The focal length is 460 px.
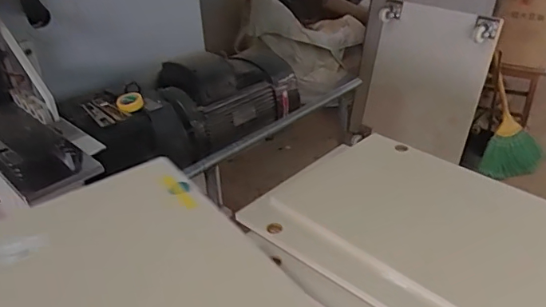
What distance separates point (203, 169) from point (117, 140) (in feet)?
0.65

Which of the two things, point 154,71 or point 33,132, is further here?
point 154,71

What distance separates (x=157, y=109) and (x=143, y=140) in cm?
7.4

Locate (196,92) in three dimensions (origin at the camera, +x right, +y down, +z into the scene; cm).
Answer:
(-19.0, -15.2, 115.6)

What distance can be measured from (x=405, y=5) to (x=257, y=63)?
138.2cm

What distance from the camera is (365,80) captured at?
2681mm

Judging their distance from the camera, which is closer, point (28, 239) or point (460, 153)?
point (28, 239)

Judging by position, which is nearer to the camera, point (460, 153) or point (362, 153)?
point (362, 153)

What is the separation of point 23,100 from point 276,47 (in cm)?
207.2

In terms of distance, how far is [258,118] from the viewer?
1.21 m

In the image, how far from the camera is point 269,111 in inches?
48.55

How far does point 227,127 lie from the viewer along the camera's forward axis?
1174mm

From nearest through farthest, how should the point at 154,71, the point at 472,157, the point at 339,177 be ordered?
1. the point at 339,177
2. the point at 154,71
3. the point at 472,157

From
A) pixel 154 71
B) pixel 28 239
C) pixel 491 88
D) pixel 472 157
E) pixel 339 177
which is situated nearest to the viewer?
pixel 28 239

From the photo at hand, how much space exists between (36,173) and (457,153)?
1.98 m

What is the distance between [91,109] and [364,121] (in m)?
1.75

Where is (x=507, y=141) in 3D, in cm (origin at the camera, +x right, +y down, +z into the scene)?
(116.4, -5.7, 230.5)

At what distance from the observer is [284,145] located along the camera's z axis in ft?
8.37

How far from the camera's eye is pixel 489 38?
6.846 feet

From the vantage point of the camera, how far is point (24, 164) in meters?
0.83

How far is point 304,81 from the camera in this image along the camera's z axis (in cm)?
285.9

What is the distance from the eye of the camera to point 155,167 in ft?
2.43

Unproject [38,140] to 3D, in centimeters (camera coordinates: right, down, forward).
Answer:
(-43.4, -2.4, 85.9)
